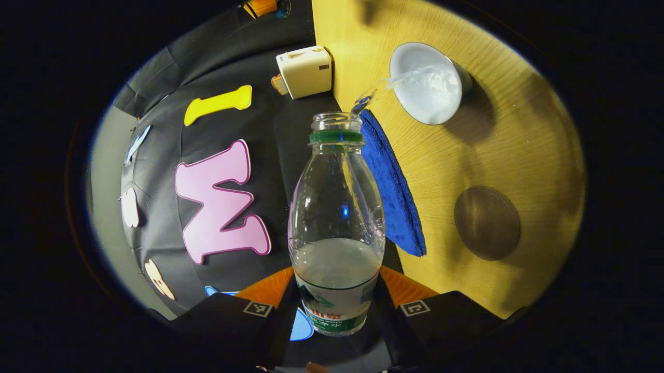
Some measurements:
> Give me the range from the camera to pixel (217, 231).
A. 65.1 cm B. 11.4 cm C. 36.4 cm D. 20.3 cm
C
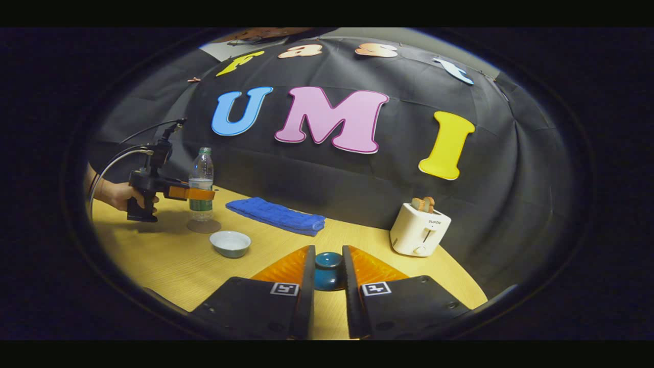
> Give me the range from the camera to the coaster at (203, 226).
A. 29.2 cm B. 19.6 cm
A
